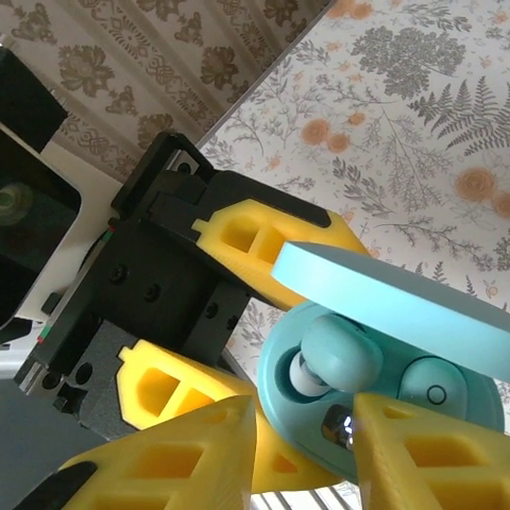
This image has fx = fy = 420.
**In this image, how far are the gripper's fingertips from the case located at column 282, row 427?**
~1.3 centimetres.

